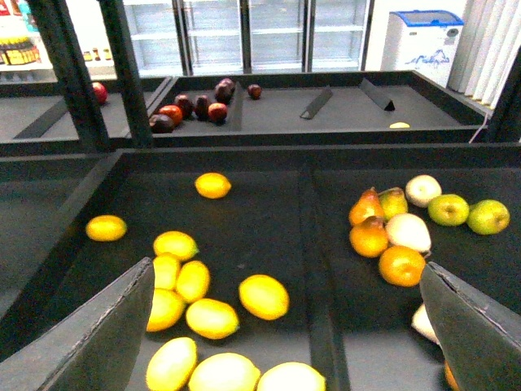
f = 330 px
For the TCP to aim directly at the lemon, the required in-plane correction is 0.4 centimeters left and 31.8 centimeters down.
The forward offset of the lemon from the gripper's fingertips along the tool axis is 28.9 centimeters.
